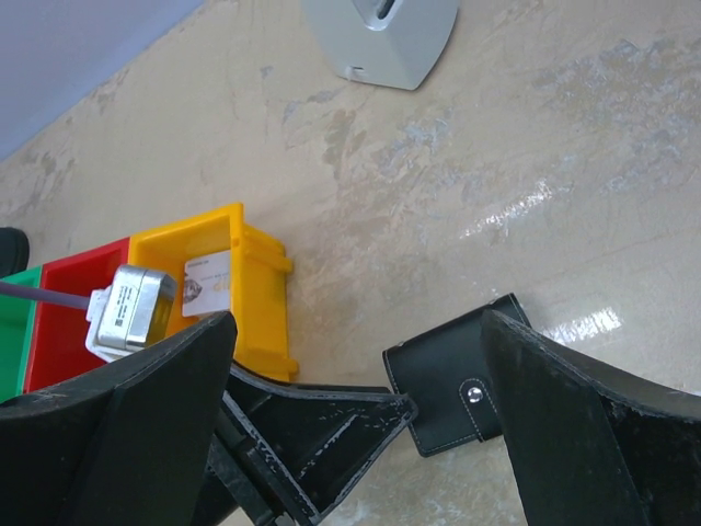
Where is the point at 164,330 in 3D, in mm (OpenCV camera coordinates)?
(-101, 32, 224)

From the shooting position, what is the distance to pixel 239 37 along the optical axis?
1.683 feet

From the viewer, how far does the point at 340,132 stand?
411 millimetres

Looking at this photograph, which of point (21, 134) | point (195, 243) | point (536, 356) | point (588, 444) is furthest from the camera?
point (21, 134)

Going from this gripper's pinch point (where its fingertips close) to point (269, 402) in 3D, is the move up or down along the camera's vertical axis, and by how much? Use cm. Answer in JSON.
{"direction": "down", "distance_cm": 4.8}

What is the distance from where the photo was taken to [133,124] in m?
0.56

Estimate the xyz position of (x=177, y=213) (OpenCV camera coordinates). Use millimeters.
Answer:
(-200, -63, 475)

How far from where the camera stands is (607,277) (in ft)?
0.94

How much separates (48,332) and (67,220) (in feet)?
0.74

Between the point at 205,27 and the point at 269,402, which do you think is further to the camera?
the point at 205,27

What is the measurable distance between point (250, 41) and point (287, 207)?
0.23 meters

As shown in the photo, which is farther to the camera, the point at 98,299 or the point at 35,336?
the point at 35,336

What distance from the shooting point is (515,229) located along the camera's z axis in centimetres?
31.9

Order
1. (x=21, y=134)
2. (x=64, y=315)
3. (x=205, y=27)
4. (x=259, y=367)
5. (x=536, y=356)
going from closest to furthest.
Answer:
(x=536, y=356), (x=259, y=367), (x=64, y=315), (x=205, y=27), (x=21, y=134)

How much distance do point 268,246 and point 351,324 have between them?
9.6 cm

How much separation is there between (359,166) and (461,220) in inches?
4.36

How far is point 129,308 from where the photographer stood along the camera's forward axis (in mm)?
210

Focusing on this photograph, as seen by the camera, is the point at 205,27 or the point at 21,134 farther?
the point at 21,134

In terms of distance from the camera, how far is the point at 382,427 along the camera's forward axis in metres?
0.24

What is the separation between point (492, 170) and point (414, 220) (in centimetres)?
7.2

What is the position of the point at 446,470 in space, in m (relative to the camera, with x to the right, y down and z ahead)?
(0.060, 0.139, 0.296)

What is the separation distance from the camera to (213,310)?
381 mm

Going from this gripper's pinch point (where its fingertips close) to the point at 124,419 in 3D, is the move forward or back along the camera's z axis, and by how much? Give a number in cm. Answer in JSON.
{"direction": "back", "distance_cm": 6.8}

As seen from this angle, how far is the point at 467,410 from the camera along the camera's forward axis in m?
0.28

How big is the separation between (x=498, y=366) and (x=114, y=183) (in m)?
0.56

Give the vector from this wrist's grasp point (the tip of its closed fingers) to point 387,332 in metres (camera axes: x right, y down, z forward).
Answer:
(0.023, 0.031, 0.190)

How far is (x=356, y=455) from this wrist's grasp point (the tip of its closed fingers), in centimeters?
11.1
